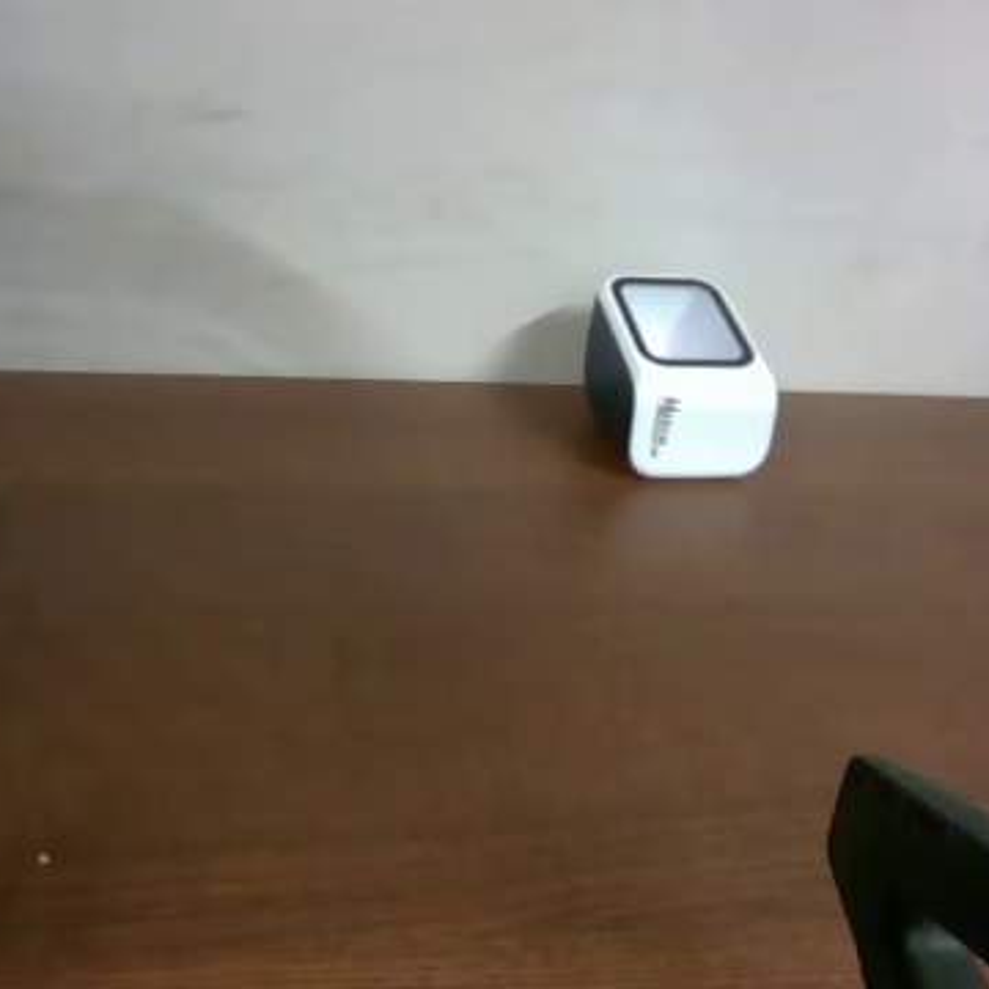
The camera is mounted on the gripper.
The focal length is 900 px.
Q: Estimate depth: the scanner. Roughly is fine.
A: In this image, the depth of the scanner is roughly 51 cm.
Q: how wide the scanner is? Roughly is fine.
A: In reality, the scanner is 11 cm wide.
